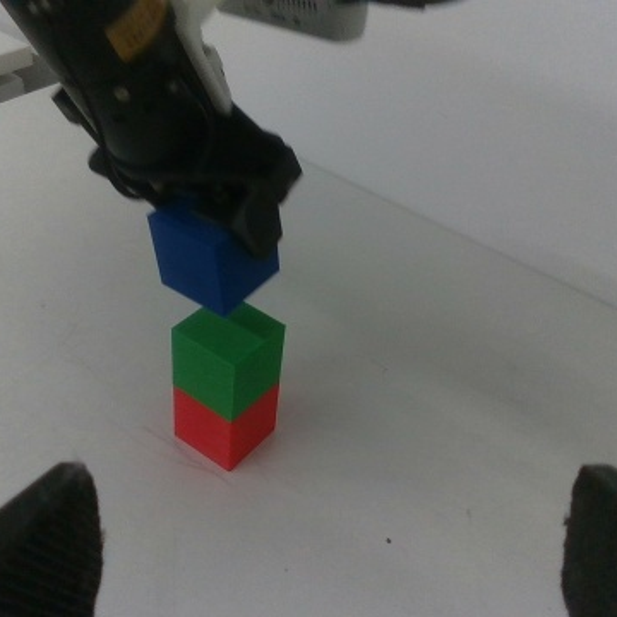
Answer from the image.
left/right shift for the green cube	0.05 m to the left.
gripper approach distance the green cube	0.33 m.
